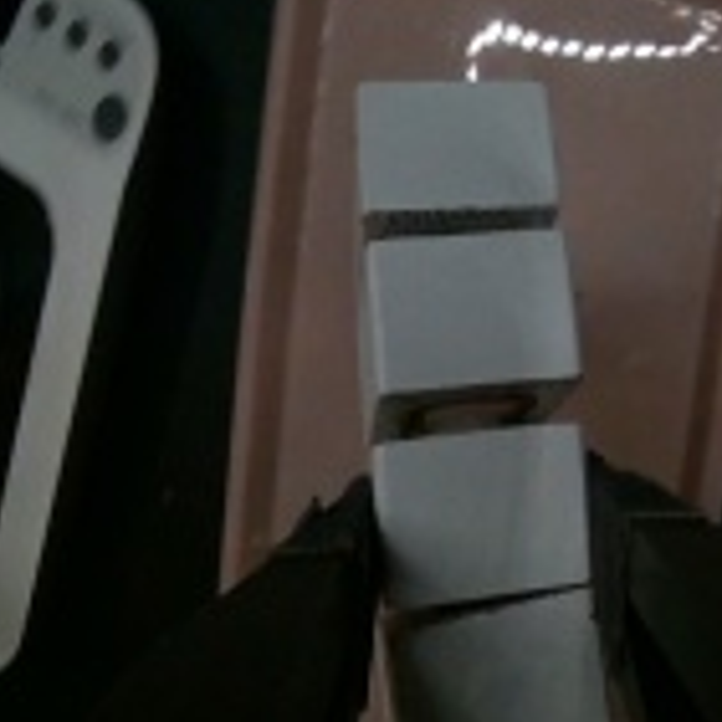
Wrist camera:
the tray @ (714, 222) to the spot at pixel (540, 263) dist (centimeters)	10
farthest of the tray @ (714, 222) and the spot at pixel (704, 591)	tray @ (714, 222)
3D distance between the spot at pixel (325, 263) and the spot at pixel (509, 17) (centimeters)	8
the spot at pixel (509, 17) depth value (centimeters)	23
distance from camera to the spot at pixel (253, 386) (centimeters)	27
